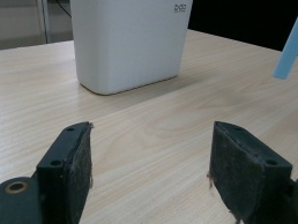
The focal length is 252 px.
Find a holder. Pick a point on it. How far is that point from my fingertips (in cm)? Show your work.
Where the fingertips would meet: at (153, 138), depth ≈ 11.4 cm
Holder: at (131, 36), depth ≈ 27.2 cm
Ahead = object depth − fingertip depth = 27.2 − 11.4 = 15.8 cm
Right of the fingertips ≈ -1.0 cm
Down from the fingertips ≈ -10.1 cm
Total distance = √(ahead² + right² + down²) = √(15.8² + (-1.0)² + (-10.1)²) = 18.8 cm
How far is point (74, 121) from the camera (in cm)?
24.6
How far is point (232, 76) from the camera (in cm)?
37.8
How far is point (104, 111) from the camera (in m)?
0.267
